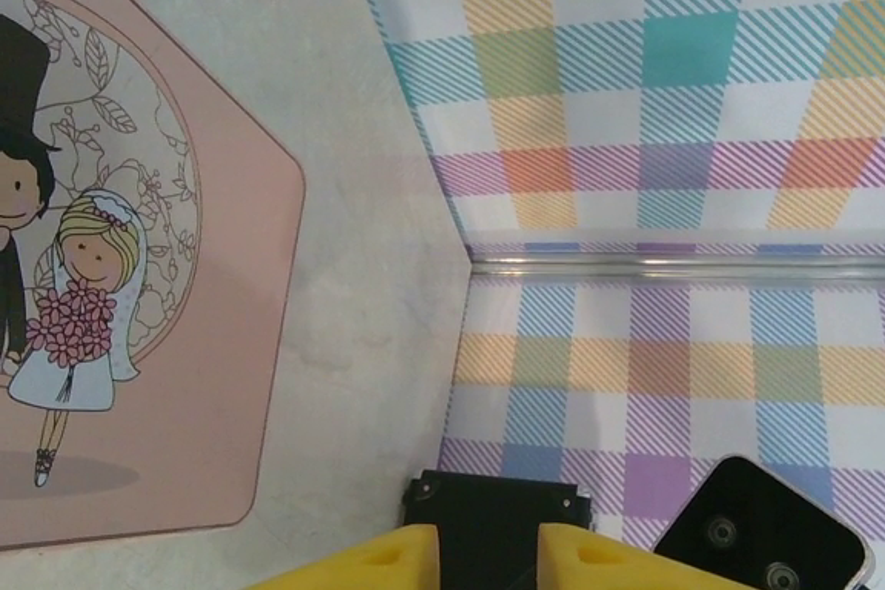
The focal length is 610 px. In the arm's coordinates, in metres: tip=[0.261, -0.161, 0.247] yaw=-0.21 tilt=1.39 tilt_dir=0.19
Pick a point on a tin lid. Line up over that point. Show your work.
Tin lid: pixel (169, 341)
Where the gripper would land: left of the image
Gap right in the image: about 0.104 m
Gap up in the image: about 0.023 m
Image right, in the arm's axes = (cos(yaw), sin(yaw)) = (cos(-0.21), sin(-0.21)) = (0.978, -0.208)
Image up, in the arm's axes = (-sin(yaw), cos(yaw)) = (0.208, 0.978)
Move = gap right * image right + gap up * image up = 0.104 * (0.978, -0.208) + 0.023 * (0.208, 0.978) = (0.106, 0.001) m
Goal = tip + move = (0.261, -0.161) + (0.106, 0.001) = (0.367, -0.160) m
Distance to move = sqrt(0.106^2 + 0.001^2) = 0.106 m
Lined up already (within 0.02 m)? 0.106 >= 0.02, so no
